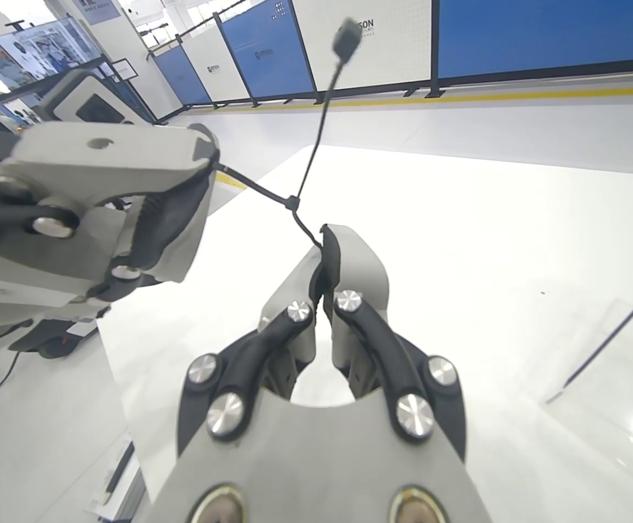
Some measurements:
- Depth reading at the spot at pixel (70,369) in m? Roughly is fine.
= 1.4
- Is the spot at pixel (402,295) farther from the camera than the spot at pixel (239,221)? (Y/N)
= N.
- Give the depth of the spot at pixel (101,359) relative to the camera. (in m) Roughly is fine.
= 1.4
- Estimate how far from the lens the spot at pixel (545,66) is. (in m) Roughly is fine.
= 1.4
- Can you estimate how far the spot at pixel (495,141) is from the spot at pixel (70,369) in m? Roughly is fine.
= 2.7
- Tell me the distance between the spot at pixel (239,221) and the spot at pixel (545,66). (in m) Roughly is fine.
= 2.4
